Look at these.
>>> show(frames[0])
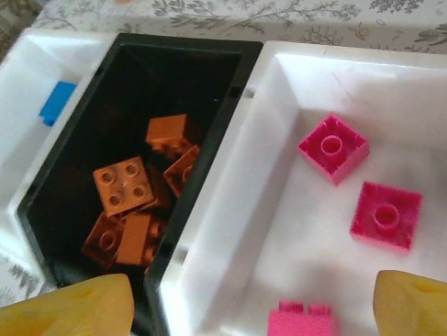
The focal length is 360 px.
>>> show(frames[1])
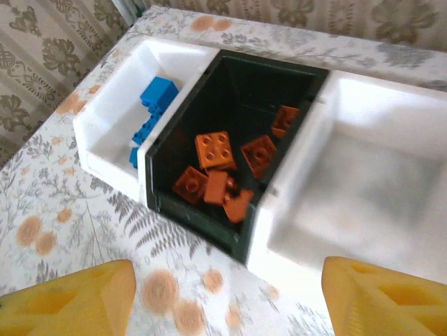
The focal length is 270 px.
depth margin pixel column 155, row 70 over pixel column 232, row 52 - 3.4 inches
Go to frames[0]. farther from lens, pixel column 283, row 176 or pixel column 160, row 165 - pixel column 160, row 165
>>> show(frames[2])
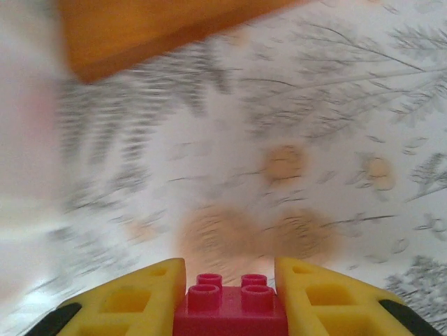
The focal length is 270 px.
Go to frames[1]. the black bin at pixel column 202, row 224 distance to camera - 9.8 inches
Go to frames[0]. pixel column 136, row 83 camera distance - 10.7 inches
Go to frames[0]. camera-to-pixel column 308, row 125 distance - 9.6 inches
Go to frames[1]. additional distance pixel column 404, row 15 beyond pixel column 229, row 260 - 1.7 inches
